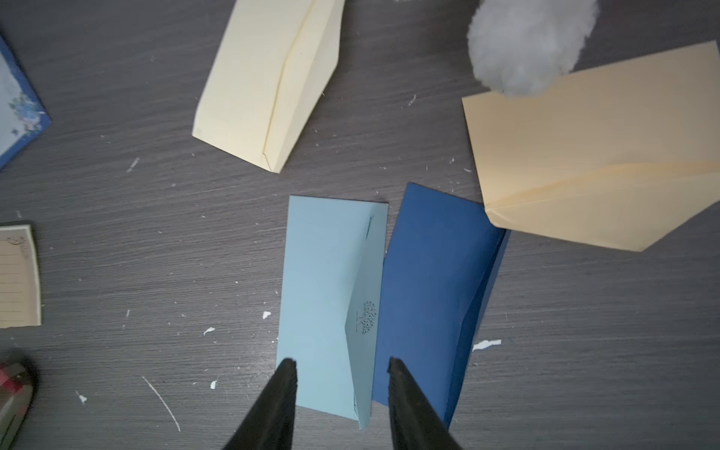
Who is nearer to the camera, the spot at pixel (456, 397) or the spot at pixel (312, 399)?

the spot at pixel (456, 397)

Which is more close to camera, the spot at pixel (155, 161) or the spot at pixel (596, 307)?

the spot at pixel (596, 307)

What's the z-distance of the spot at pixel (545, 434) from the camera?

roughly 0.245 m

is the camera less than 0.6 m away from the spot at pixel (399, 164)

yes

distance from camera to the spot at pixel (480, 159)?

roughly 0.245 m

Quick check: how far is the spot at pixel (312, 399) from the spot at pixel (399, 164)?

roughly 0.258 m

distance from the spot at pixel (480, 159) to the spot at pixel (545, 434)?

roughly 0.258 m

